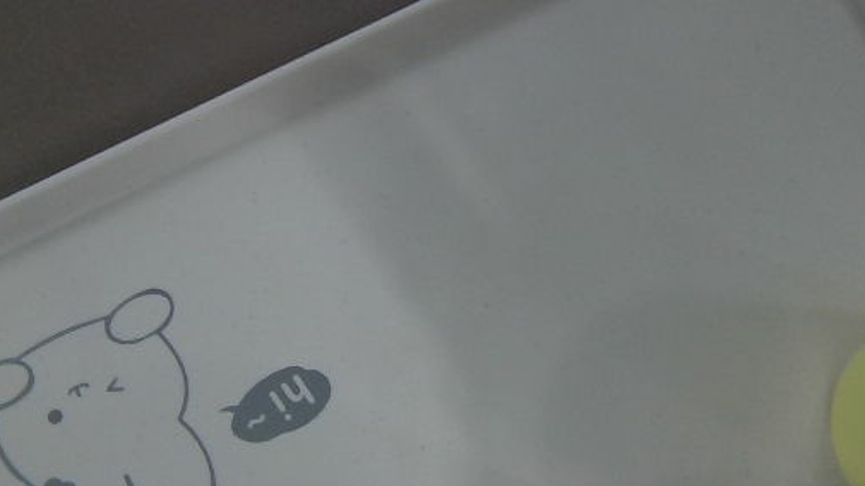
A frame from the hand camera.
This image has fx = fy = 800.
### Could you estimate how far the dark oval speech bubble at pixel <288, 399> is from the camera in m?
0.21 m

